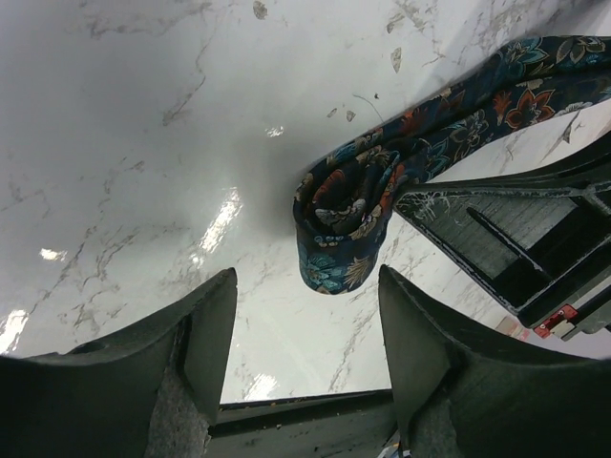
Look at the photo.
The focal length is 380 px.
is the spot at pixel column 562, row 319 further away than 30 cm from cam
nope
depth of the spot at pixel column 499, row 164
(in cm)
29.6 cm
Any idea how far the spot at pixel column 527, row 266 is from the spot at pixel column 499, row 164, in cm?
14.1 cm
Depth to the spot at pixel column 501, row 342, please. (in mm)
78 mm
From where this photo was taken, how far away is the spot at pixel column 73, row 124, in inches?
4.3 in
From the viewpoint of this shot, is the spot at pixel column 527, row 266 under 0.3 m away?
yep
